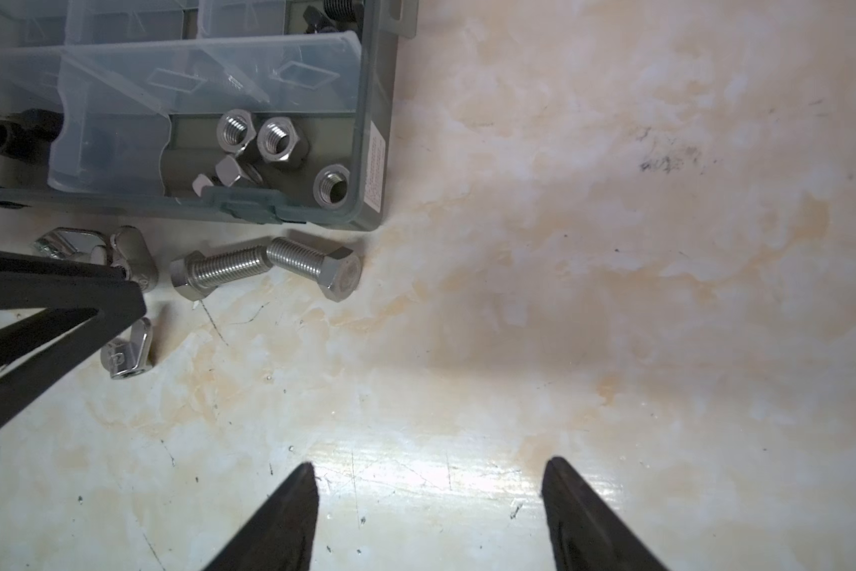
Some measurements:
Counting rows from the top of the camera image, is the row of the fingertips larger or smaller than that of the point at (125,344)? Larger
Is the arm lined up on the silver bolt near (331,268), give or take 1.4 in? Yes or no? No
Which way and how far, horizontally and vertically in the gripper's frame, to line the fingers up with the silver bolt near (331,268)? Left: 5.3 cm and up: 2.3 cm
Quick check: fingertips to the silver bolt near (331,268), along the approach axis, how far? 9.3 cm
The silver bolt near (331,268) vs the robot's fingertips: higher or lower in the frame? Higher
